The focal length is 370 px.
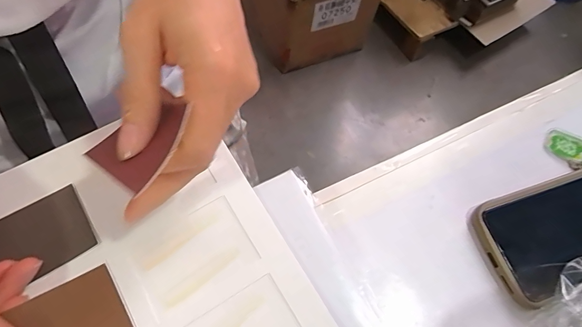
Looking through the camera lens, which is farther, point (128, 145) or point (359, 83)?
point (359, 83)

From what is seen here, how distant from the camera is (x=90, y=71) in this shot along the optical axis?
0.967 feet

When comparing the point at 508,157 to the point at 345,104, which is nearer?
the point at 508,157

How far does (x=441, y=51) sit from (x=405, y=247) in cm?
130.5

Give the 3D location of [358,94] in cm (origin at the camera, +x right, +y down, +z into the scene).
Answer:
(23.8, -24.5, 130.5)

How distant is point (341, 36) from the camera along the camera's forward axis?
1.293m

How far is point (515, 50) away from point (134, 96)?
4.824ft

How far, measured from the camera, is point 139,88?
0.601 feet

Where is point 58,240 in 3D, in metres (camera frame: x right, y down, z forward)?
(-0.147, 0.048, 0.232)

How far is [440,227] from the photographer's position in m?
0.295

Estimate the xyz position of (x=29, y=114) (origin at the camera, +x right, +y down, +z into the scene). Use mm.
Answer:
(-191, -36, 267)

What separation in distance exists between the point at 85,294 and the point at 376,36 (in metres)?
1.416

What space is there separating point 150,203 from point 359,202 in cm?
16.5

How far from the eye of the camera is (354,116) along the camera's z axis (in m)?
1.256

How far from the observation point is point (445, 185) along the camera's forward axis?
1.033ft

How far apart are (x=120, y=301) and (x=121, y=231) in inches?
1.73

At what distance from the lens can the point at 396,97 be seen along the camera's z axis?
4.300 ft

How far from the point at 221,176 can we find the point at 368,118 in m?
1.056

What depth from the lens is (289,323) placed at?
223mm

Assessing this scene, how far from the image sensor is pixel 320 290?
9.24 inches

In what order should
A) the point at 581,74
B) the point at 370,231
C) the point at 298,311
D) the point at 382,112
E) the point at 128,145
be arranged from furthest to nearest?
the point at 382,112, the point at 581,74, the point at 370,231, the point at 298,311, the point at 128,145

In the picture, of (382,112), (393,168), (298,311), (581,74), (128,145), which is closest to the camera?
(128,145)

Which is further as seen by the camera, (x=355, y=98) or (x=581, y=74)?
(x=355, y=98)
